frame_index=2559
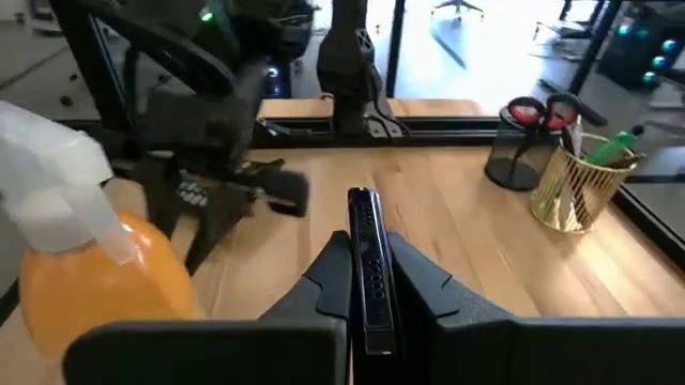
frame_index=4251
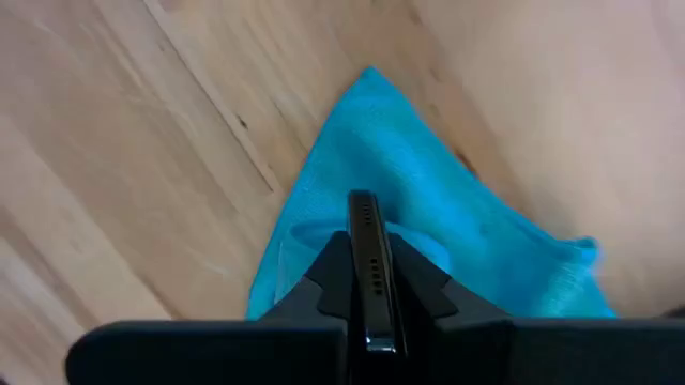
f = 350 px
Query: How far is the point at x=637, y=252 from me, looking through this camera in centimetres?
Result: 17.4 cm
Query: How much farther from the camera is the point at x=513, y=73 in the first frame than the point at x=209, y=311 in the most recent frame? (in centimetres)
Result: 300.9 cm
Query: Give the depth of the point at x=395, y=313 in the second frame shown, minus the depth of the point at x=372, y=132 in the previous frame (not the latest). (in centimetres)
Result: -50.8 cm
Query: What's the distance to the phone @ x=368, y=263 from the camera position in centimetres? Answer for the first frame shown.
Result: 8.5 cm
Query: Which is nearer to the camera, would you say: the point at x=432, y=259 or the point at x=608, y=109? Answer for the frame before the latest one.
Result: The point at x=432, y=259
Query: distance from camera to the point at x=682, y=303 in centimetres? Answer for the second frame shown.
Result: 17.9 cm
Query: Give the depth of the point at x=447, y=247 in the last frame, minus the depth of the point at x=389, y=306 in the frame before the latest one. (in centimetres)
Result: 9.1 cm
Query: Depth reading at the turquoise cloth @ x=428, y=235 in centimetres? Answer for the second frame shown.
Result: 16.3 cm
